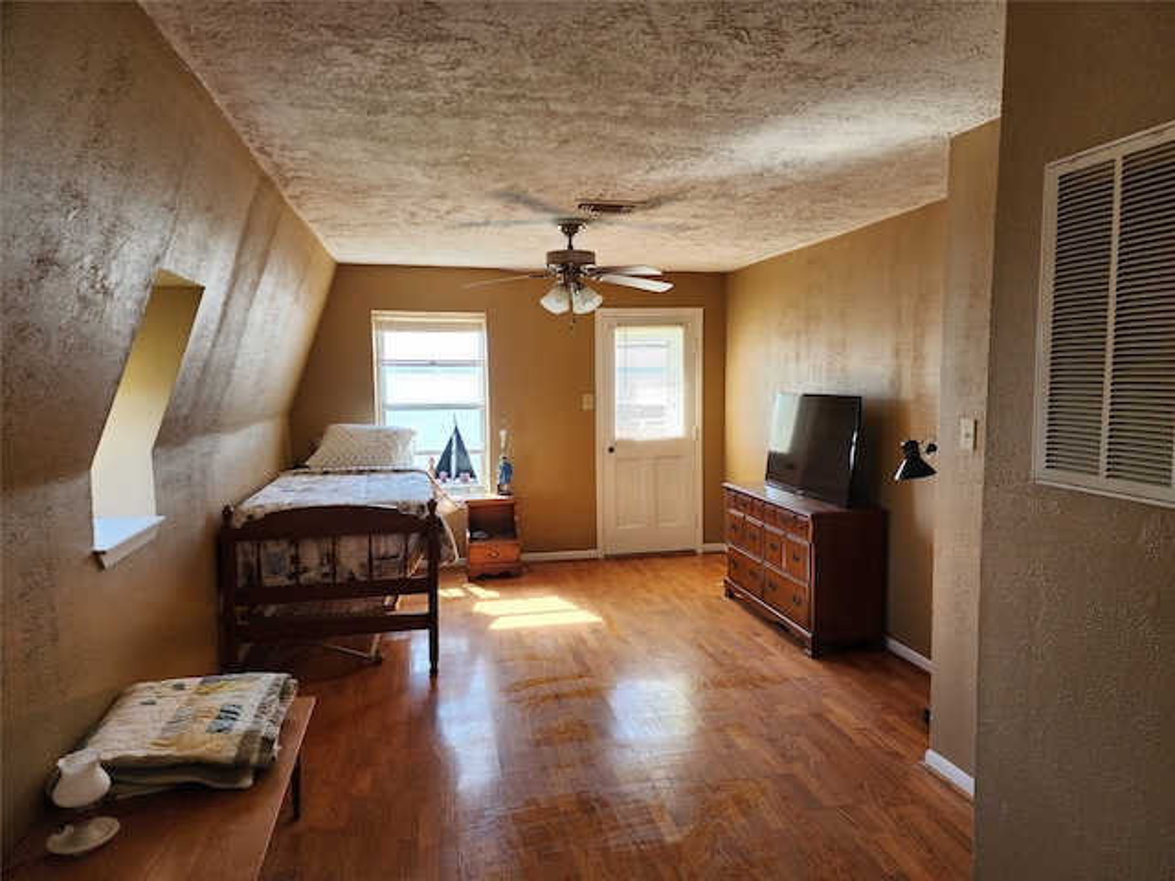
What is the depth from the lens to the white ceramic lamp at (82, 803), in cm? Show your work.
Edge pixels: (88, 748), (77, 856)
Real span parallel to the image plane: about 24.6 cm
Span in pixels = sqrt((88 - 77)^2 + (856 - 748)^2) = 109 px
Focal length: about 710 px
Depth = focal length * real span / span in pixels = 710 * 24.6 / 109 = 160.2 cm
